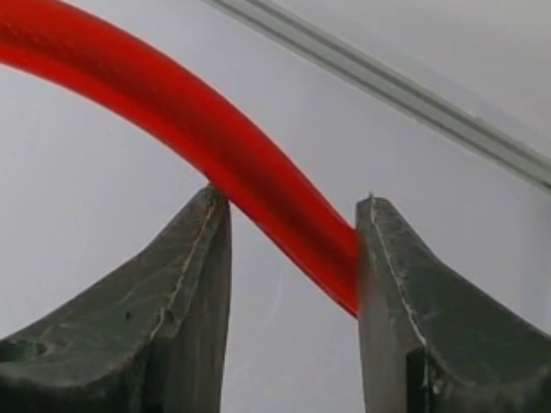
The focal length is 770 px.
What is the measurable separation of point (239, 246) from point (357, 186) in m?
0.159

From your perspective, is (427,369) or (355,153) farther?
(355,153)

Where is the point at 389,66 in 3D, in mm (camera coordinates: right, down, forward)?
(140, -171, 928)

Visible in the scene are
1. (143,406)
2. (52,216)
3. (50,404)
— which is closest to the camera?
(50,404)

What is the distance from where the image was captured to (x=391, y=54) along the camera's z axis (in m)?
0.909

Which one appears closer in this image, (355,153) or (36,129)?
(36,129)

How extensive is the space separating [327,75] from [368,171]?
0.128m

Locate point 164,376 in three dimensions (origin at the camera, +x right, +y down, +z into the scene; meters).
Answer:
(-0.011, 0.017, 0.080)

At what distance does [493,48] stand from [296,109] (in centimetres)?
23.3

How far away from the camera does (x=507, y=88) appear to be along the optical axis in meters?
0.890

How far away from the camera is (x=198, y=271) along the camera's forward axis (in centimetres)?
10.8

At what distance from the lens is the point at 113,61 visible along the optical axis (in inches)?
4.41

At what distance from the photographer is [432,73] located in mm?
914

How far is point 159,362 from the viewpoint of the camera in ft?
0.258

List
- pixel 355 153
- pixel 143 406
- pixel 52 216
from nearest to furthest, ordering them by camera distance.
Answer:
1. pixel 143 406
2. pixel 52 216
3. pixel 355 153

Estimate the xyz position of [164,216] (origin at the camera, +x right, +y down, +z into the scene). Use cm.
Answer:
(-11.1, 0.9, 79.0)

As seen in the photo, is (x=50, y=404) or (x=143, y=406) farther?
(x=143, y=406)

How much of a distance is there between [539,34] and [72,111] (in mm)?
496

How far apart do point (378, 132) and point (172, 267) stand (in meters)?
0.834

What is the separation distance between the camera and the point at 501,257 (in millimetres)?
930

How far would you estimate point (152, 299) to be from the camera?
0.097m

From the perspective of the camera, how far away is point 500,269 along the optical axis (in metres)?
0.925

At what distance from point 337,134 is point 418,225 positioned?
141 millimetres
